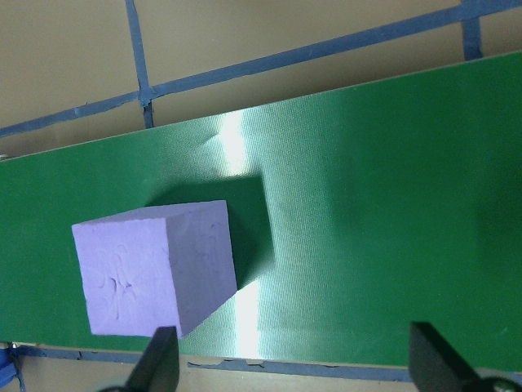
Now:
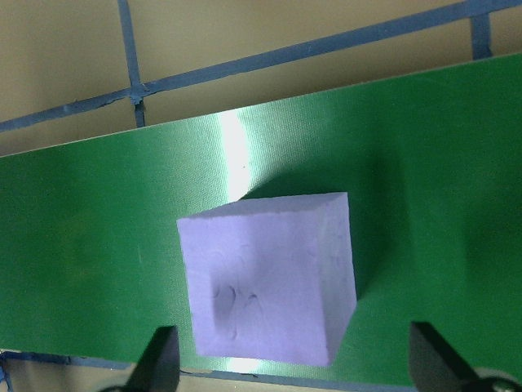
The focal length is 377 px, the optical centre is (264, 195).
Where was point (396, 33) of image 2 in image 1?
[392, 37]
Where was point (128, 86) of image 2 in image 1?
[137, 89]
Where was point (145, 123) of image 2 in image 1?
[153, 125]
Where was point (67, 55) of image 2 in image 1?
[77, 60]
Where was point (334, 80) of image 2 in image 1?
[334, 81]
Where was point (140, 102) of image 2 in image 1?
[149, 104]
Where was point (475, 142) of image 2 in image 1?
[466, 138]
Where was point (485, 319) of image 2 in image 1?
[477, 303]
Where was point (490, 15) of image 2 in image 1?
[480, 18]
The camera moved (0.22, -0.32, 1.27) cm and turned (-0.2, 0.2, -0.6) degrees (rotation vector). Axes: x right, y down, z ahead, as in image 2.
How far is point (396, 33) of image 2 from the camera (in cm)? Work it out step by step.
Match in image 1: (392, 37)
Lens distortion: small
With the camera's turn undone = (392, 37) rotated by (0.2, -0.2, 0.6) degrees = (392, 37)
Disparity in x = 392 − 396 = -4 px, too small to triangulate
Estimated depth ≈ 22.8 cm
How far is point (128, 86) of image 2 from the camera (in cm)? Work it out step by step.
Match in image 1: (137, 89)
Lens distortion: small
With the camera's turn undone = (137, 89) rotated by (0.2, -0.2, 0.6) degrees = (137, 86)
Disparity in x = 137 − 128 = 9 px, too small to triangulate
Estimated depth ≈ 30.3 cm
